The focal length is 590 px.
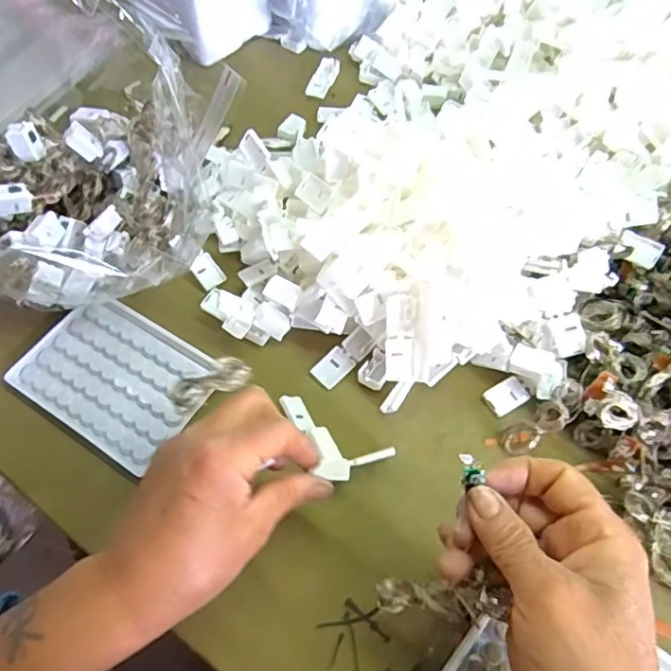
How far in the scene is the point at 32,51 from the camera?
1.908 feet

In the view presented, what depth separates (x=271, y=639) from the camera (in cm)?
32.4

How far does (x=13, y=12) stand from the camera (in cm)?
60.5

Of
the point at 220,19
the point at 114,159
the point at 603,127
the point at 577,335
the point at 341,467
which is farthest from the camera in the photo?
the point at 220,19

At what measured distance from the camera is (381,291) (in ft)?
1.283

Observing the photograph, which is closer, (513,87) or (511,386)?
(511,386)

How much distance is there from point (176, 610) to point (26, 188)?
1.013 feet

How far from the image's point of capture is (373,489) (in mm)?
376

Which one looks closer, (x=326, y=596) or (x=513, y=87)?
(x=326, y=596)

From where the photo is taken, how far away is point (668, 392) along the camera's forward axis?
39.1 centimetres

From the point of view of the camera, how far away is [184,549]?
0.271 meters

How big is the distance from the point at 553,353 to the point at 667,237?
12.8cm

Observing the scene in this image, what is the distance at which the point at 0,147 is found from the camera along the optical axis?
0.418 m

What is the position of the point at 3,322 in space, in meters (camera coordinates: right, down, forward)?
(-0.248, -0.010, 0.418)

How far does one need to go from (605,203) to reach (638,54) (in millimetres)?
153

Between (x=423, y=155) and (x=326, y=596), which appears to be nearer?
(x=326, y=596)

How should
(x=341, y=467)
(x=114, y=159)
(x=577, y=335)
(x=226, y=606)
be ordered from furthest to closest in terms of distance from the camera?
(x=114, y=159) > (x=577, y=335) > (x=341, y=467) > (x=226, y=606)

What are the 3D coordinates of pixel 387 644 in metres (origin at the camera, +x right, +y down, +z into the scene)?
(0.028, 0.173, 0.330)

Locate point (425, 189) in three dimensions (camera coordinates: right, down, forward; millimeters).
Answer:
(60, -101, 415)

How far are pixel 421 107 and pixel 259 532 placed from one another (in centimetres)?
41.6

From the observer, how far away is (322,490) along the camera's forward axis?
0.331 metres

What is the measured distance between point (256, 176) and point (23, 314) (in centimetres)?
20.2

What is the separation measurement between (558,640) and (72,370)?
1.095 feet
